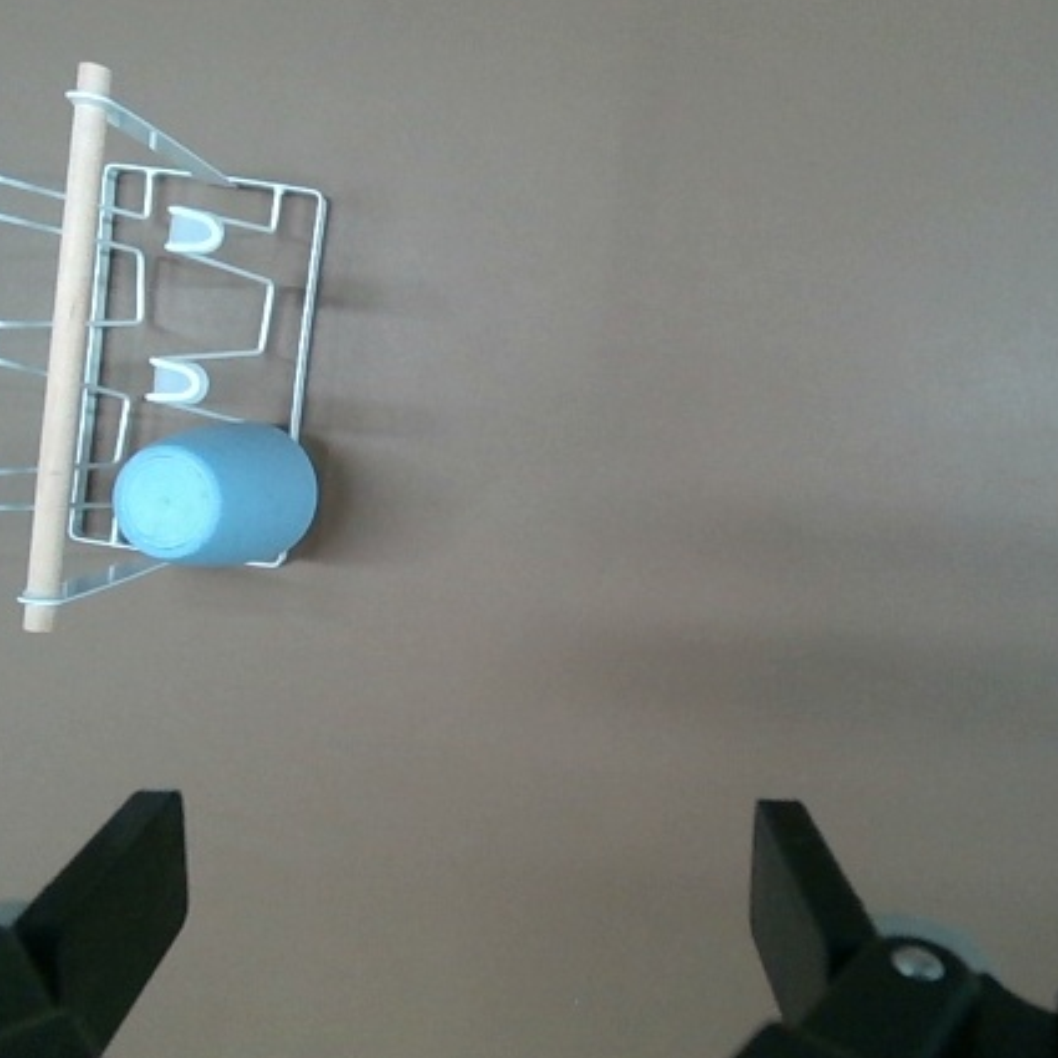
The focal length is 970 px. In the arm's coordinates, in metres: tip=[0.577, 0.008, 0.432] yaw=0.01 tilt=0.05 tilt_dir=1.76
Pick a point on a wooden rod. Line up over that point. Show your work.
Wooden rod: at (83, 190)
Spot straight below the gripper: (521, 560)
Error right in the picture ≈ -0.182 m
Error up in the picture ≈ 0.184 m
Picture right, in the arm's axes = (cos(yaw), sin(yaw)) = (cos(0.01), sin(0.01)) = (1.000, 0.010)
Picture up, in the arm's axes = (-sin(yaw), cos(yaw)) = (-0.010, 1.000)
Move = error right * picture right + error up * picture up = -0.182 * (1.000, 0.010) + 0.184 * (-0.010, 1.000) = (-0.184, 0.182) m
Target = tip + move = (0.577, 0.008) + (-0.184, 0.182) = (0.393, 0.190) m
Distance to move = sqrt((-0.184)^2 + 0.182^2) = 0.259 m
Lined up before the move (within 0.02 m)? 0.259 >= 0.02, so no
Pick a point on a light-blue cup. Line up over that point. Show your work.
Light-blue cup: at (227, 491)
Spot straight below the gripper: (521, 560)
Error right in the picture ≈ -0.131 m
Error up in the picture ≈ 0.051 m
Picture right, in the arm's axes = (cos(yaw), sin(yaw)) = (cos(0.01), sin(0.01)) = (1.000, 0.010)
Picture up, in the arm's axes = (-sin(yaw), cos(yaw)) = (-0.010, 1.000)
Move = error right * picture right + error up * picture up = -0.131 * (1.000, 0.010) + 0.051 * (-0.010, 1.000) = (-0.132, 0.050) m
Target = tip + move = (0.577, 0.008) + (-0.132, 0.050) = (0.445, 0.058) m
Distance to move = sqrt((-0.132)^2 + 0.050^2) = 0.141 m
Lined up before the move (within 0.02 m)? 0.141 >= 0.02, so no
